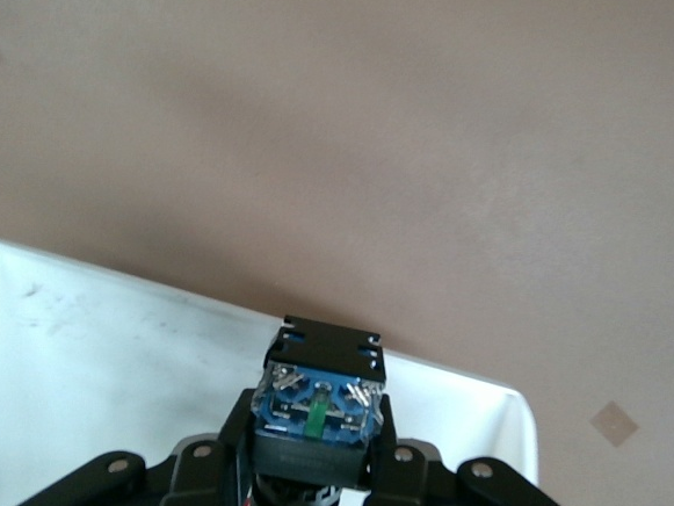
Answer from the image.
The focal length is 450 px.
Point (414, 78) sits 13 inches from the camera.
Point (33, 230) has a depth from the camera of 14 inches.
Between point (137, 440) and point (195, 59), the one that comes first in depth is point (137, 440).
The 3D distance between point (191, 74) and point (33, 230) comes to 7 inches.
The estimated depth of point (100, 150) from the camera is 14 inches.
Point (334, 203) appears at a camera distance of 13 inches.
